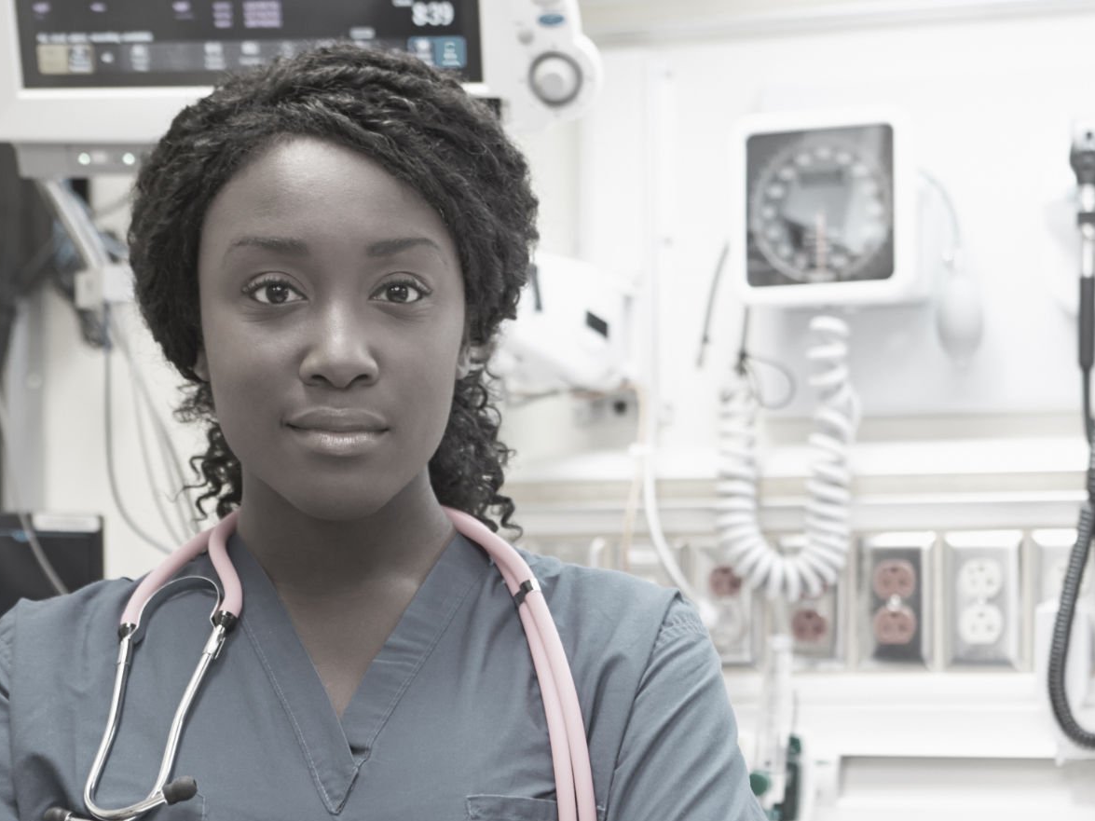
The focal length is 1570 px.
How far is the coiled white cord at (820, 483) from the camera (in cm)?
180.7
